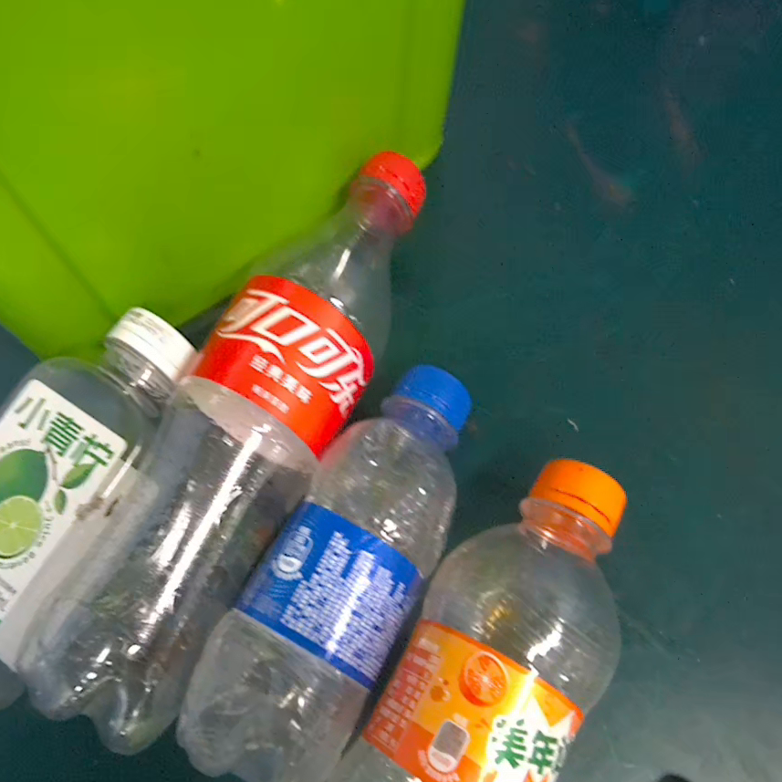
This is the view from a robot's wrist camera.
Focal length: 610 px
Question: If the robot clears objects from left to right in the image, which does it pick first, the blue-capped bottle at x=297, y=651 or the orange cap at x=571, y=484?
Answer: the blue-capped bottle

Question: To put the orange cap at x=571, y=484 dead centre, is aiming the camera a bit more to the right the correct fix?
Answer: yes

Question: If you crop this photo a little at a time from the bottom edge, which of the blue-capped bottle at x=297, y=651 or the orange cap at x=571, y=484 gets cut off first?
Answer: the blue-capped bottle

